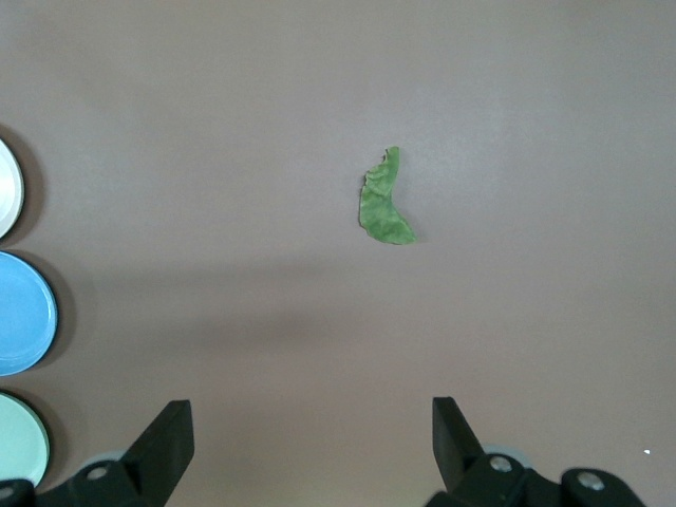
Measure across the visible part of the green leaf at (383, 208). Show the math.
Physical span ≈ 11.6 cm
Edges: (375, 166), (390, 243)
Apparent span = √((390 - 375)² + (243 - 166)²) = 78 px
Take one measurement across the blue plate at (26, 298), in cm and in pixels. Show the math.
Physical span ≈ 16.2 cm
Edges: (28, 265), (28, 368)
Apparent span = 368 - 265 = 103 px
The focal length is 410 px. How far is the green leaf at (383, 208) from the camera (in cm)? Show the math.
Depth = focal length · physical span / apparent span = 410 · 11.6 / 78 = 61.0 cm
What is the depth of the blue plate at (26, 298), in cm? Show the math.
Depth = focal length · physical span / apparent span = 410 · 16.2 / 103 = 64.5 cm
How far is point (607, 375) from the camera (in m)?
0.64
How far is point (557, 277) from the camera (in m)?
0.62
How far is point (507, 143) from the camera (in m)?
0.59
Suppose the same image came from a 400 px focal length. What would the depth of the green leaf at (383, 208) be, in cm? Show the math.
Depth = focal length · physical span / apparent span = 400 · 11.6 / 78 = 59.5 cm
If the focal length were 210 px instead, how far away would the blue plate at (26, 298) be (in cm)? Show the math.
Depth = focal length · physical span / apparent span = 210 · 16.2 / 103 = 33.0 cm
